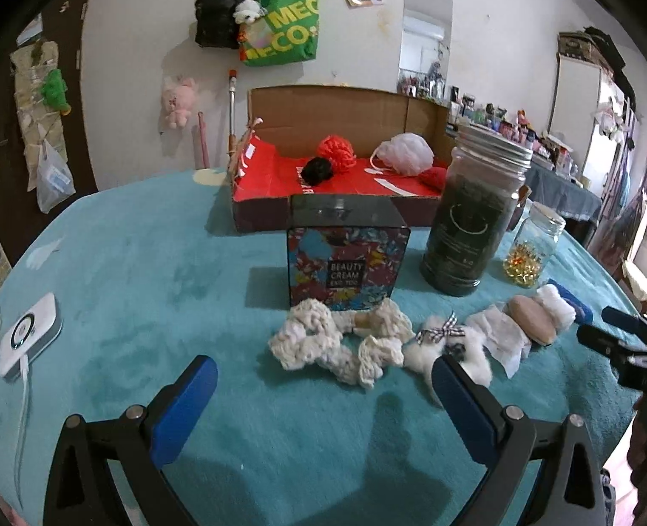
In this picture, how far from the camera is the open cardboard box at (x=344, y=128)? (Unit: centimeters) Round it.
42 cm

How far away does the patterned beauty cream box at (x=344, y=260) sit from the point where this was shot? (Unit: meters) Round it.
0.15 m

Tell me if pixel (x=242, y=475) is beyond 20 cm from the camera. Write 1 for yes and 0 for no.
0

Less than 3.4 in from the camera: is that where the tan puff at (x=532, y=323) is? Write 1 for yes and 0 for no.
0

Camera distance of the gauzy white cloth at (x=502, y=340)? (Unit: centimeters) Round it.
14 cm

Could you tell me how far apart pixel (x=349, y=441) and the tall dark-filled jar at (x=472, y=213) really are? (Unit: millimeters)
154 mm

